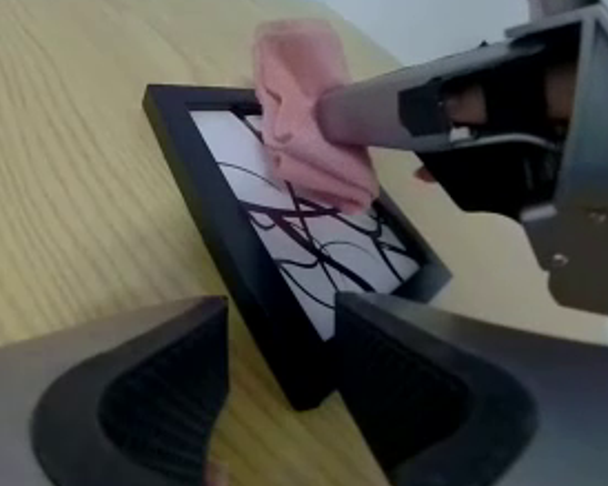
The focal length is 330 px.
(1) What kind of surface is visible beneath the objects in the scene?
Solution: A light wood-grain surface.
(2) What's the camera depth reading for the pink cloth at x=307, y=123, in centimeters?
Solution: 15.8 cm.
(3) What's the z-distance of the surface at x=58, y=92 from the camera, in centimeters?
Solution: 12.5 cm from the camera.
(4) Which one is more in the foreground, the surface at x=49, y=3 or the surface at x=21, y=69?
Solution: That would be the surface at x=21, y=69.
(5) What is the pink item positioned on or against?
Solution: The pink cloth is over the black-framed picture.
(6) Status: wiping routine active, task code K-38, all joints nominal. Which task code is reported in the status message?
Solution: The reported task code is K-38.
(7) which is nearer, the surface at x=365, y=271 or the surface at x=542, y=294
Solution: Closer: the surface at x=365, y=271
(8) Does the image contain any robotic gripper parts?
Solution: Yes, it does.
